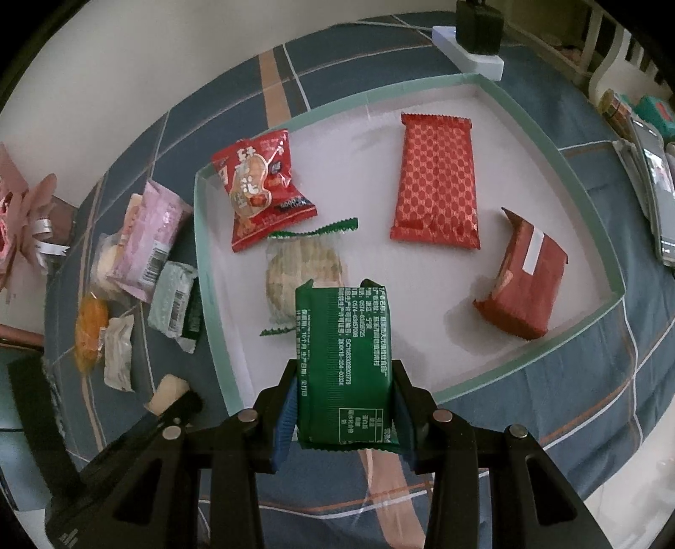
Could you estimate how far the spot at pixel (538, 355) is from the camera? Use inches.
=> 5.1 inches
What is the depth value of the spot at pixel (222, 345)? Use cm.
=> 17.7 centimetres
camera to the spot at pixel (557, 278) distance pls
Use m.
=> 0.121 metres
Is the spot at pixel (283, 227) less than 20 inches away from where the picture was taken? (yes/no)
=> Yes
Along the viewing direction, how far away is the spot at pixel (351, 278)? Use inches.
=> 7.4 inches
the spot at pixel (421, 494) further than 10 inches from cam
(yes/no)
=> No
